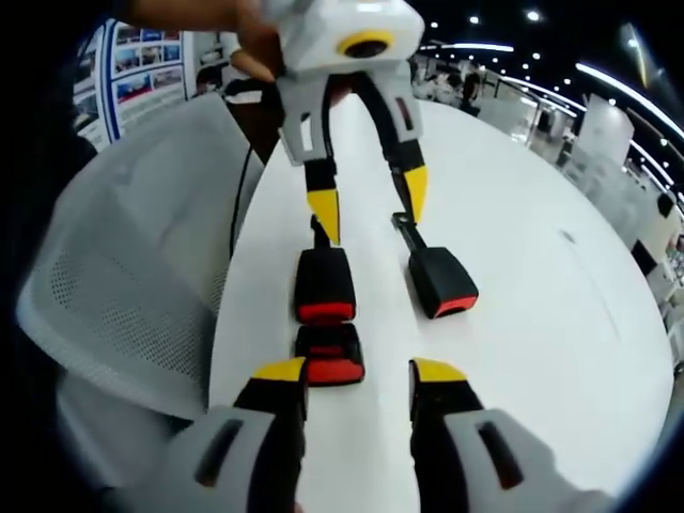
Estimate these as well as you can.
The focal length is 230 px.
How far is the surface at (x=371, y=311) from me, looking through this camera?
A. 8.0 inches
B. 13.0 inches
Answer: A. 8.0 inches
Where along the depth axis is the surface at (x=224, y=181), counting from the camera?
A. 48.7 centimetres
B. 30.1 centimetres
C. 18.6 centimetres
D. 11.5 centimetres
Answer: B. 30.1 centimetres
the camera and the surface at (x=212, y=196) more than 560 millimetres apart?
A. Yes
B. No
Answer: B. No
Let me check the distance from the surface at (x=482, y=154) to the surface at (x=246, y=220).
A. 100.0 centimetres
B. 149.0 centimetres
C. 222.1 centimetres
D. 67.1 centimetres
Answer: D. 67.1 centimetres
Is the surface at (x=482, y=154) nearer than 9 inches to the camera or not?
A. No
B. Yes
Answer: A. No
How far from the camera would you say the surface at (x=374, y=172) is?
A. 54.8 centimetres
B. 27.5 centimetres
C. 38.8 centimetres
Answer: C. 38.8 centimetres
